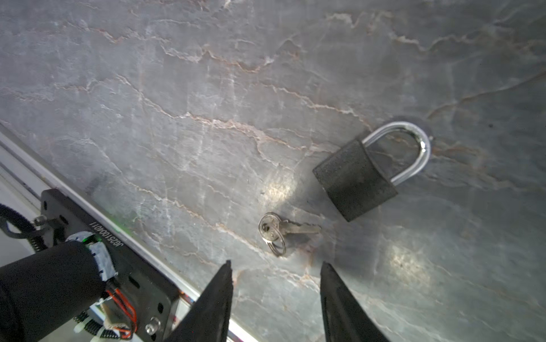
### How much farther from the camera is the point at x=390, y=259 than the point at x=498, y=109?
about 0.023 metres

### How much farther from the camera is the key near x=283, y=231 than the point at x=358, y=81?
about 0.026 metres

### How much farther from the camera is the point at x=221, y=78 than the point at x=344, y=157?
about 0.031 metres

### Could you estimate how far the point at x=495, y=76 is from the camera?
about 0.080 metres

